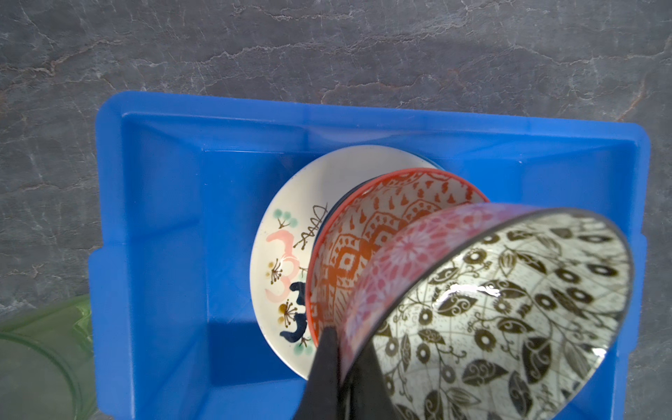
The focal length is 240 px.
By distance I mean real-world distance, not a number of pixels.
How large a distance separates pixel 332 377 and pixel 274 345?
0.498 ft

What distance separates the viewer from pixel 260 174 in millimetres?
223

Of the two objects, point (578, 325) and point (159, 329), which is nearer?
point (578, 325)

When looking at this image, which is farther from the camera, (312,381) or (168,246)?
(168,246)

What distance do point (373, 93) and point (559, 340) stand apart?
0.223 metres

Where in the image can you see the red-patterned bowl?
(363, 233)

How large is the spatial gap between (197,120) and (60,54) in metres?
0.182

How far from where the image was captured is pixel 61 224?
209mm

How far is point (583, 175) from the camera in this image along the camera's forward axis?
0.683ft

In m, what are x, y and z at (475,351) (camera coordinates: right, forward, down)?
(0.076, 0.133, 0.076)

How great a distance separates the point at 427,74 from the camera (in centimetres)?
24.8

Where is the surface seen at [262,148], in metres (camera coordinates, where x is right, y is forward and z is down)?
(-0.068, 0.207, -0.048)

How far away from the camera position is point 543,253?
0.376ft

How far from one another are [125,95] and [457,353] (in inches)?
8.74

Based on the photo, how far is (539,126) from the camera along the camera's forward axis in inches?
6.33

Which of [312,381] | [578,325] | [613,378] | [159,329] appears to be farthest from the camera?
[613,378]

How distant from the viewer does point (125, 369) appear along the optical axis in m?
0.132

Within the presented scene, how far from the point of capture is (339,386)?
65 millimetres
